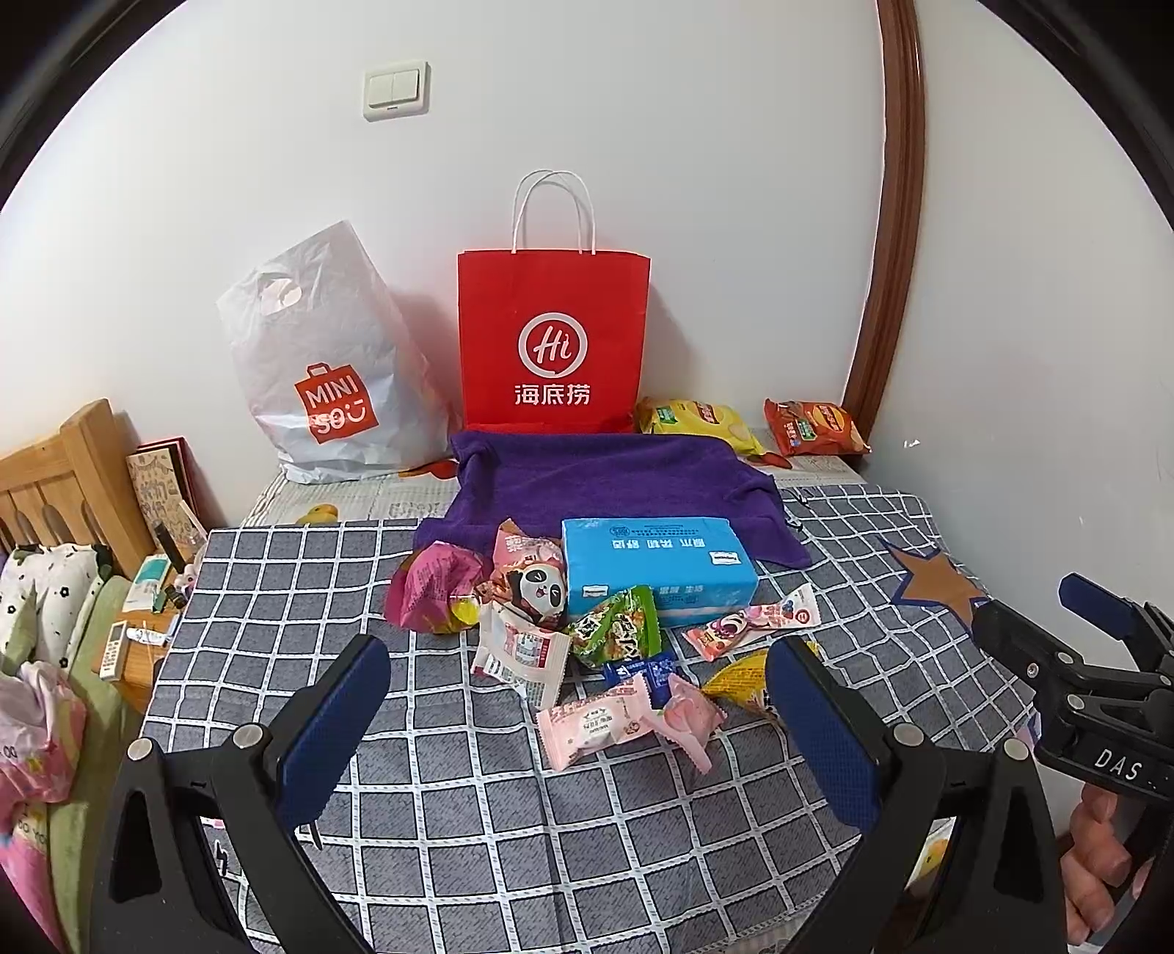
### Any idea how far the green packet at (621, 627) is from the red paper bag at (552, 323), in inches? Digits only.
14.7

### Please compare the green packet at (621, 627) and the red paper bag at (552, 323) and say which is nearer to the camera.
green packet

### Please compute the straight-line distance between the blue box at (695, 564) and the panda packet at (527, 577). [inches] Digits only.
5.3

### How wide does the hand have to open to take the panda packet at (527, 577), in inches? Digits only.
2.4

